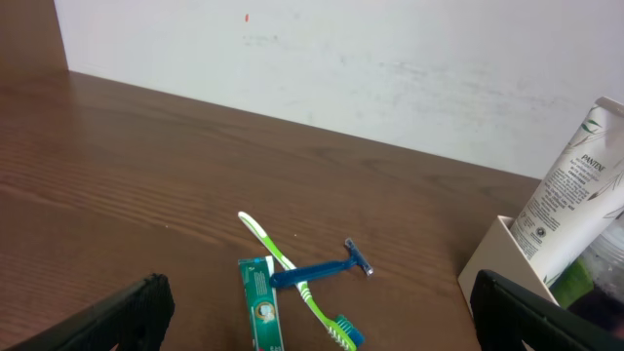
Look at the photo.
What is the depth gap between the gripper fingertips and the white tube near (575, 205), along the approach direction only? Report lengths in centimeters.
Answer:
13.7 centimeters
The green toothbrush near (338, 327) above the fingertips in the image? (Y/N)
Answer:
N
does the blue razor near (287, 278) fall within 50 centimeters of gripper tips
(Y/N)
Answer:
Y
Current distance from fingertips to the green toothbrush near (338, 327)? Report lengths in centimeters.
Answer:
18.9 centimeters
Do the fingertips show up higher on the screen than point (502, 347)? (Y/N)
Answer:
Y
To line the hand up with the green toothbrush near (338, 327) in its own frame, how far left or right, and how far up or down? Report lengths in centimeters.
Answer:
right 2.0 centimeters and down 15.4 centimeters
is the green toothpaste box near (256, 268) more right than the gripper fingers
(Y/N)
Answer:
N
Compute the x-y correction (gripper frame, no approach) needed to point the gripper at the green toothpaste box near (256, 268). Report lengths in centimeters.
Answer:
left 5.3 centimeters and down 13.2 centimeters
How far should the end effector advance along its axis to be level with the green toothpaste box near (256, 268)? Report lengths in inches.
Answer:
6.0 inches
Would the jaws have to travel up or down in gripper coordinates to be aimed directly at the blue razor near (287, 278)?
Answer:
down
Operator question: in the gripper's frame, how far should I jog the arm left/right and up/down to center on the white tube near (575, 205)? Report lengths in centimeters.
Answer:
right 20.1 centimeters and down 5.4 centimeters
